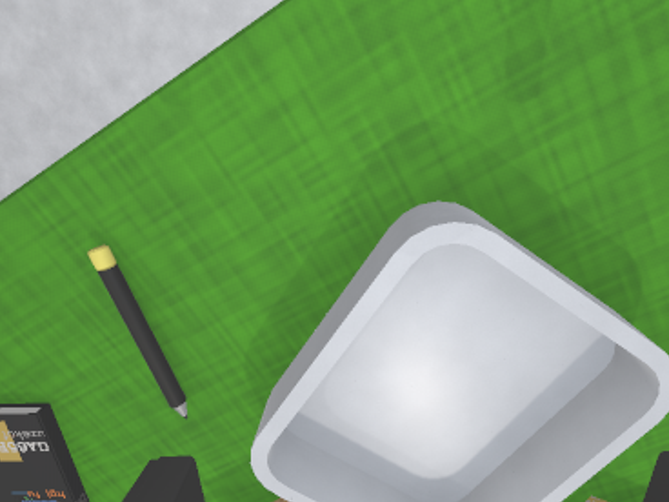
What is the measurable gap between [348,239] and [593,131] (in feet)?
0.363

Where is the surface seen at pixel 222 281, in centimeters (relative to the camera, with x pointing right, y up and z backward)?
(-5.4, -1.5, -20.1)

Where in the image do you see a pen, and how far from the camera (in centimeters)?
(139, 326), 20.3 centimeters

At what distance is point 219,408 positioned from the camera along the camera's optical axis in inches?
8.88

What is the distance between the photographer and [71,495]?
244mm

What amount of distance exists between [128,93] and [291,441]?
0.959 metres

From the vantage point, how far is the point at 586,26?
0.156 m

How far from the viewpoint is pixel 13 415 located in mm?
225

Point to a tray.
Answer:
[457, 393]

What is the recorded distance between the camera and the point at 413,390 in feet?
0.687

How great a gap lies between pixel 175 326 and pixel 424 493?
0.171 m

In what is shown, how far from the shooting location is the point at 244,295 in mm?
202

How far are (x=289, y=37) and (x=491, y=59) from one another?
0.258ft

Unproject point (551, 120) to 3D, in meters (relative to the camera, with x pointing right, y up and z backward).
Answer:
(0.088, 0.052, -0.167)

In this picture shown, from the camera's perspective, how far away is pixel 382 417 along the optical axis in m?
0.216

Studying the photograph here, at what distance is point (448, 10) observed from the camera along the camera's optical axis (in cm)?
15.8
